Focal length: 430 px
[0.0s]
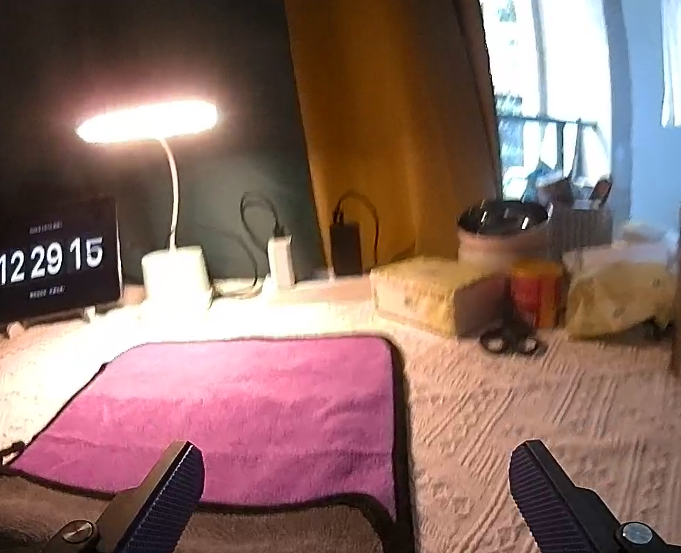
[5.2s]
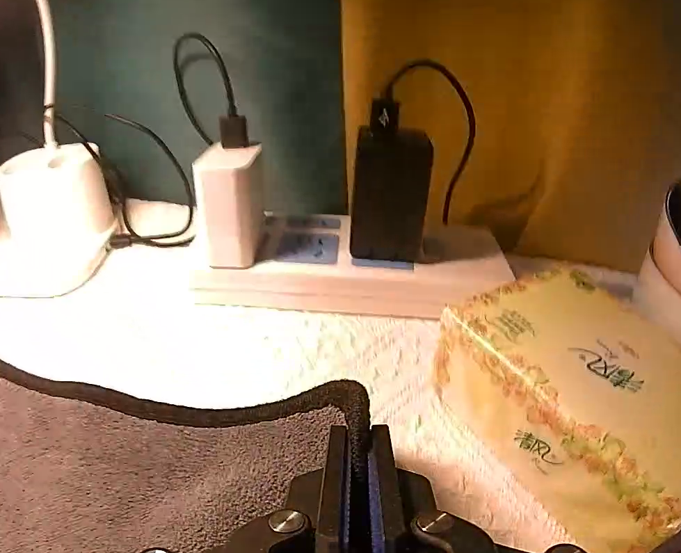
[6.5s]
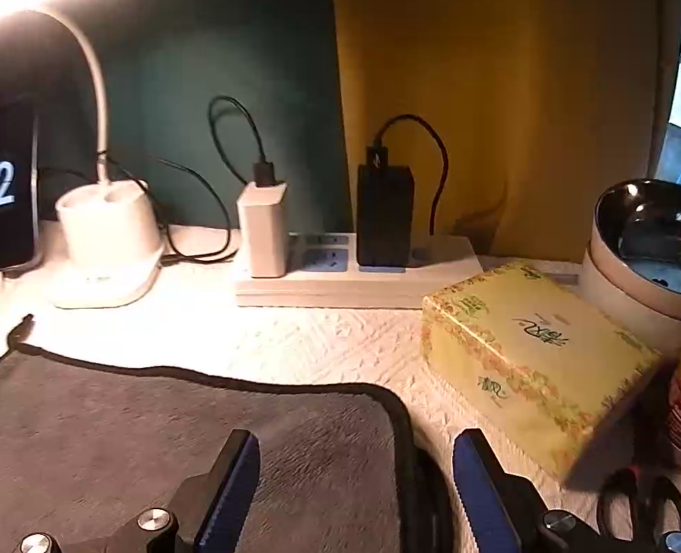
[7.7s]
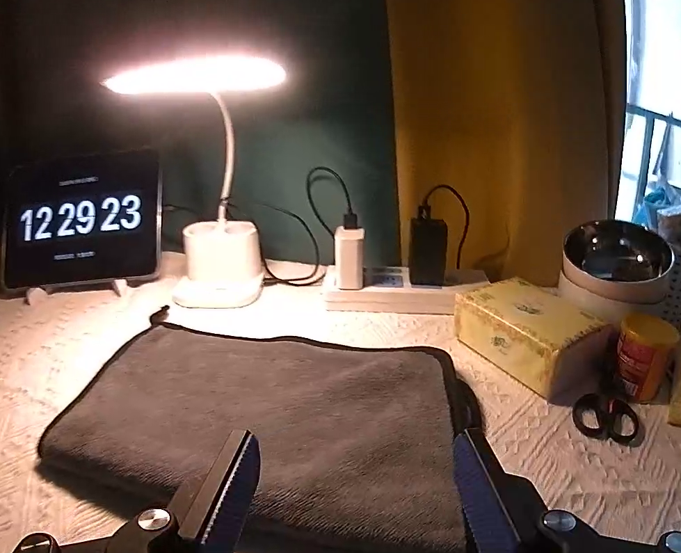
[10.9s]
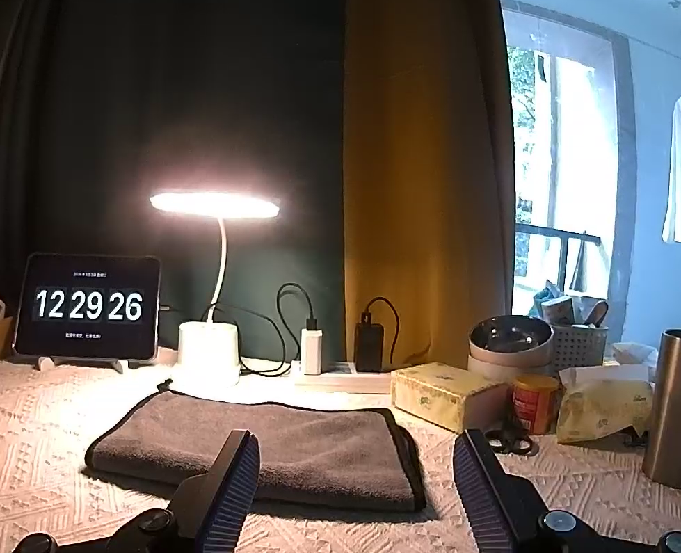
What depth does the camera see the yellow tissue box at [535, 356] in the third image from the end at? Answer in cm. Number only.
19.6
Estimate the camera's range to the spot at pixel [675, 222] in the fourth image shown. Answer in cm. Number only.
34.9
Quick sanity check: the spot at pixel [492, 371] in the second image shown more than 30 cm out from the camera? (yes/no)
no
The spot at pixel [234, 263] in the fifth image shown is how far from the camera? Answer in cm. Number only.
66.2
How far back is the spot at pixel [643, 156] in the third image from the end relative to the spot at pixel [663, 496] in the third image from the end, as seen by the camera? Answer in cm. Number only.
11.2
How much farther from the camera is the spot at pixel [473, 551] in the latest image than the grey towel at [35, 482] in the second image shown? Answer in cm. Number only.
12.3
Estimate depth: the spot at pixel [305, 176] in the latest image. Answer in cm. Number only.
65.2
